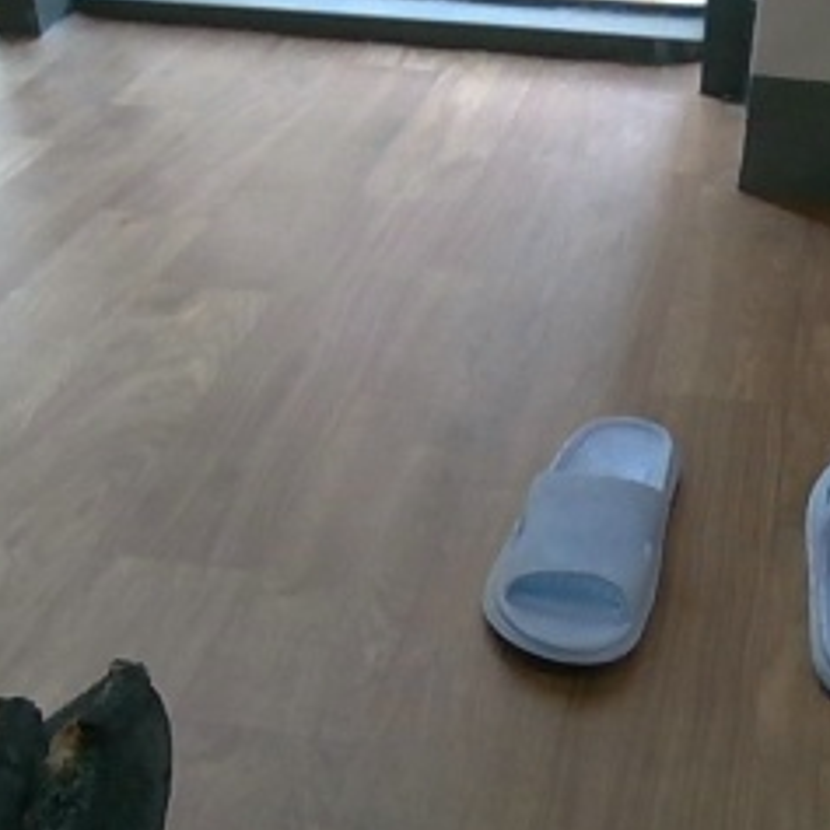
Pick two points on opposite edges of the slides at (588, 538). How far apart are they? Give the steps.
Physical span: about 8.7 cm
Opposite edges: (520, 521), (659, 556)
Span in pixels = sqrt((659 - 520)^2 + (556 - 521)^2) = 143 px
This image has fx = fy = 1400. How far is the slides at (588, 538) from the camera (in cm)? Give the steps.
Depth = focal length * physical span / span in pixels = 1400 * 8.7 / 143 = 85.2 cm
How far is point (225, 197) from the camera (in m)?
1.339
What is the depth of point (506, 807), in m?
0.713
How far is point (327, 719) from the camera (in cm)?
76.2
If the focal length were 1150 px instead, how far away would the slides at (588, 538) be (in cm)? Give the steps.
Depth = focal length * physical span / span in pixels = 1150 * 8.7 / 143 = 70.0 cm
